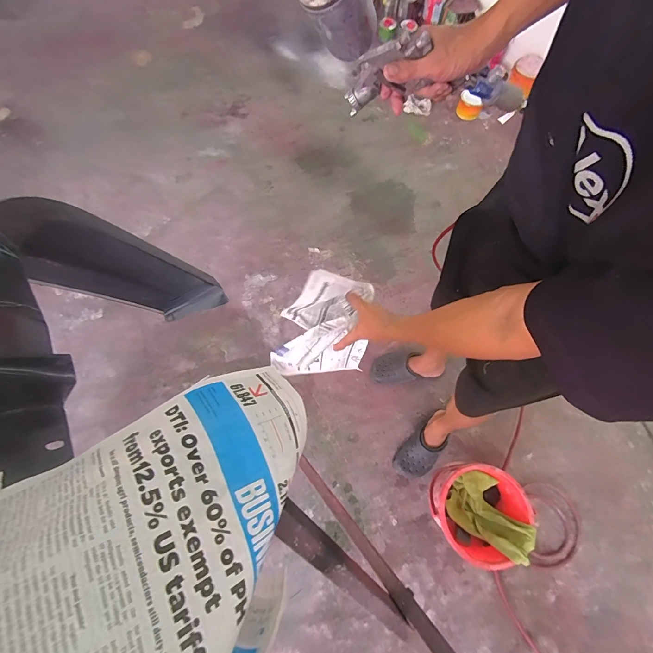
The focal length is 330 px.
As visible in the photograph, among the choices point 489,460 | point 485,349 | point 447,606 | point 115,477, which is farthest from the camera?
point 489,460

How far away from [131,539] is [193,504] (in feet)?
0.136

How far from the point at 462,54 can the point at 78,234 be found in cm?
72.7

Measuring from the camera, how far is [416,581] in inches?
40.81

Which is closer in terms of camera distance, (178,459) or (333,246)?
(178,459)

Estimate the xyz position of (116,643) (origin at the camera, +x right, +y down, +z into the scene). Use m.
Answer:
(-0.116, 0.175, 0.183)

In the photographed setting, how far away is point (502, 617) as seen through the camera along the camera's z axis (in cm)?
100.1

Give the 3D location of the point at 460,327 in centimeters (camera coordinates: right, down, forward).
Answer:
(16.9, 0.1, 42.0)

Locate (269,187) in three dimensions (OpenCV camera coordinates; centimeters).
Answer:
(-26.7, -65.3, 156.5)

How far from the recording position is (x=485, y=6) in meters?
1.819

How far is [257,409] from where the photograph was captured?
0.318 meters

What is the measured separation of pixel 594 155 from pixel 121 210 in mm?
1789

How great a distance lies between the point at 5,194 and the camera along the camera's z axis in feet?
6.581

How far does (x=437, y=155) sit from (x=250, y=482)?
5.998ft

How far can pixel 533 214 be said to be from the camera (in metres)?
0.344

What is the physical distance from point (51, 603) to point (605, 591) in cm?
150.9

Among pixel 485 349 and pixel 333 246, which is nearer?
pixel 485 349

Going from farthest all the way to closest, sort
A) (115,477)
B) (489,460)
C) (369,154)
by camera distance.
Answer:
1. (369,154)
2. (489,460)
3. (115,477)

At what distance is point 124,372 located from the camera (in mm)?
1288

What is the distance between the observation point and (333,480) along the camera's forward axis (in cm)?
113.5

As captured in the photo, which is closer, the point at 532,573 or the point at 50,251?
the point at 50,251

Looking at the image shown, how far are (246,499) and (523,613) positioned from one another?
123.8 cm

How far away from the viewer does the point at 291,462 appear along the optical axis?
0.308m
